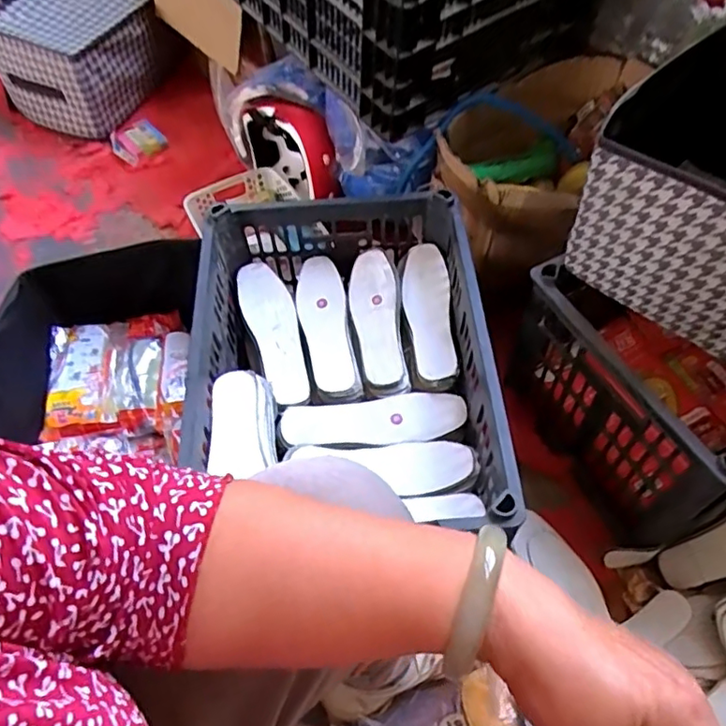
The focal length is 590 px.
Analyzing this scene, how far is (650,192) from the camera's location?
59.0cm

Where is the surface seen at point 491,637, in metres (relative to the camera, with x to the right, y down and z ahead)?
(0.057, 0.122, 0.250)

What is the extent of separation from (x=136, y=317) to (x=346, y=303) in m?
0.41

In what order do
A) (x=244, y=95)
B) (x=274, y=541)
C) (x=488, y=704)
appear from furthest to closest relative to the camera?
(x=244, y=95)
(x=488, y=704)
(x=274, y=541)

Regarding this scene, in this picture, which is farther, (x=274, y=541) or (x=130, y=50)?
(x=130, y=50)

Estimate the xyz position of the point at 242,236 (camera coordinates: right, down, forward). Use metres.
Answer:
(-0.170, -0.175, 0.850)

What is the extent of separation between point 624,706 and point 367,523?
0.14 metres

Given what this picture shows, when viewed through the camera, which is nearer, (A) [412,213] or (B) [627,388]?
(B) [627,388]

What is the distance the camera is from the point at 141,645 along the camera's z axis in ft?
0.93

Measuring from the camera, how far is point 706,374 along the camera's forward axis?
0.87 meters

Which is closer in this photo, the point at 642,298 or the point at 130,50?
the point at 642,298

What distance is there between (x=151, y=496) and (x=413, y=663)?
0.47 meters

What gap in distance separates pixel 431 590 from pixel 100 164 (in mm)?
1427

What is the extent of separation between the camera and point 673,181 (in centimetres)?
57.2

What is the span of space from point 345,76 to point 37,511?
89.1 centimetres

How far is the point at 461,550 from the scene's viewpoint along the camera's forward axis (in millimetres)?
269

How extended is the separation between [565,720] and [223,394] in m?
0.55

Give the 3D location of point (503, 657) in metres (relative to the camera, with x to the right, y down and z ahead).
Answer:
(0.062, 0.130, 0.248)

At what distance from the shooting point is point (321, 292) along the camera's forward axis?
0.87 metres

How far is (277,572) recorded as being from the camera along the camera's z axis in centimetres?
27.2

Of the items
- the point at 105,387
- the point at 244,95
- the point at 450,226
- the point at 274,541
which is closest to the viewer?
the point at 274,541

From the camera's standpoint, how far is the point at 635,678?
23.0 centimetres

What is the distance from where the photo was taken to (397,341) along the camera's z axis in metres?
0.80
